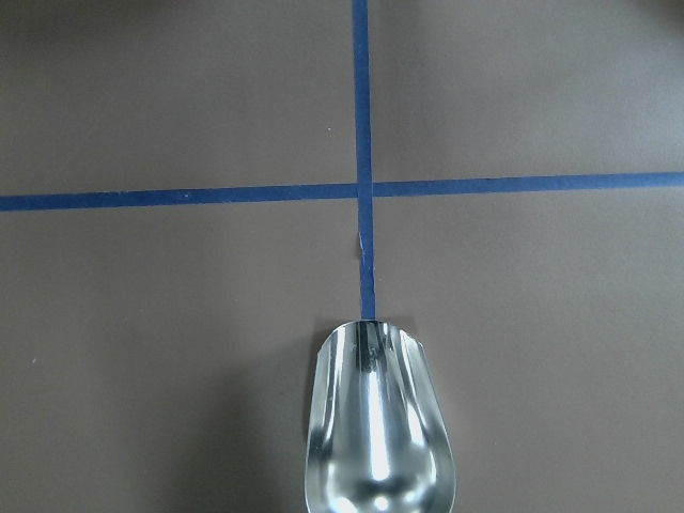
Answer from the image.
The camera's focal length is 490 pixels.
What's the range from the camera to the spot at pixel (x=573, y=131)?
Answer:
~343 mm
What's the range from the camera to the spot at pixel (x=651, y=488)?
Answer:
~370 mm
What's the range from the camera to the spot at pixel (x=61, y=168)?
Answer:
~320 mm
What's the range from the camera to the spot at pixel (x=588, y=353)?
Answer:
~357 mm
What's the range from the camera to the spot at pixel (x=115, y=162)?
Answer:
~323 mm
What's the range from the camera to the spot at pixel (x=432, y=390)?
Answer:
~333 mm
